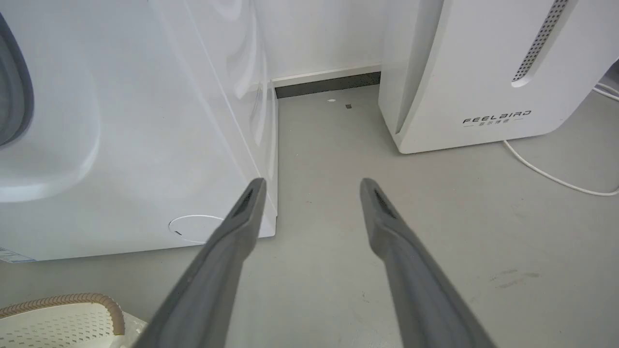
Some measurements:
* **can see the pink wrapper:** nope
* **pixel <464, 290> z-depth:** 389 mm
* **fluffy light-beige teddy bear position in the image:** can't see any fluffy light-beige teddy bear
* **pixel <527, 86> behind the basket at <63, 319> (depth):** 118 mm
